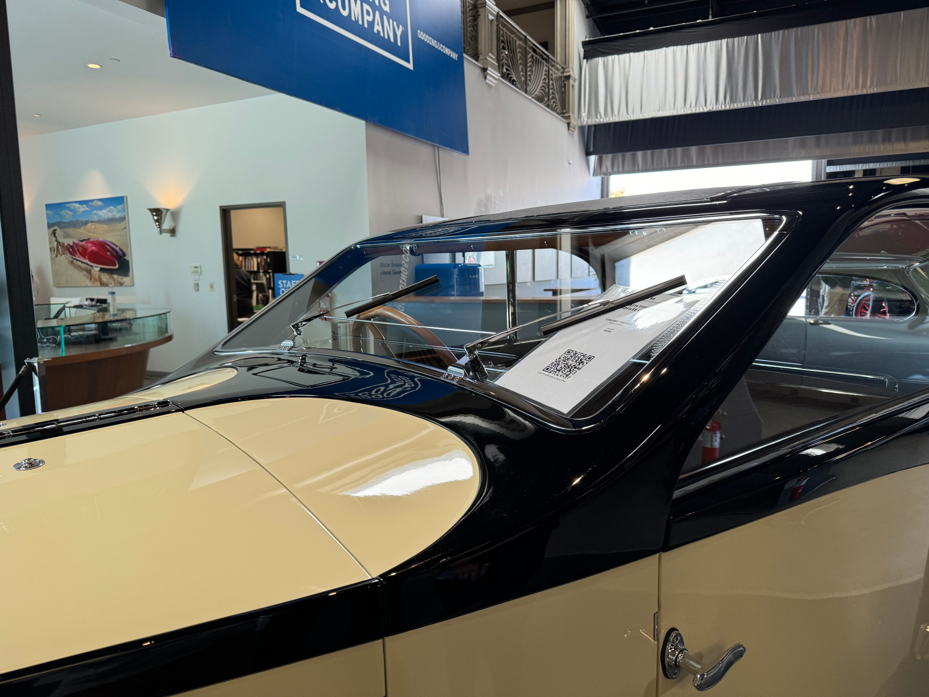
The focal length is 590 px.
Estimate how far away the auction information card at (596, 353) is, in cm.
81.8
